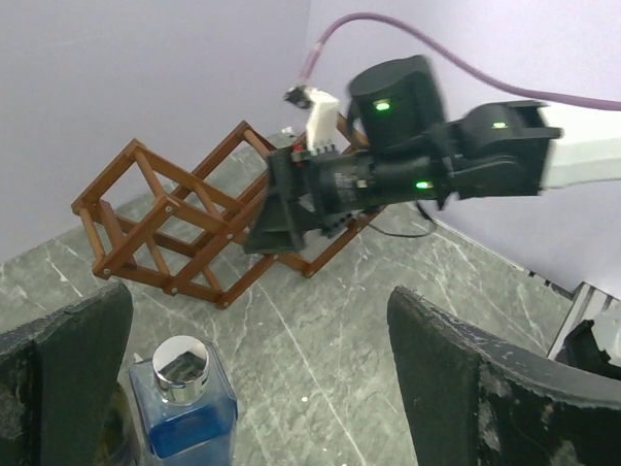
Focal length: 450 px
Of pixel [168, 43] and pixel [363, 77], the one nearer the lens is pixel [363, 77].
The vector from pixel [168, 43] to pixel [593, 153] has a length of 61.8 cm.
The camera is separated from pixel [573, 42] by 69.0 cm.
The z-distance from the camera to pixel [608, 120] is 36.7 cm.
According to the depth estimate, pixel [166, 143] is 81.5 cm from the camera.
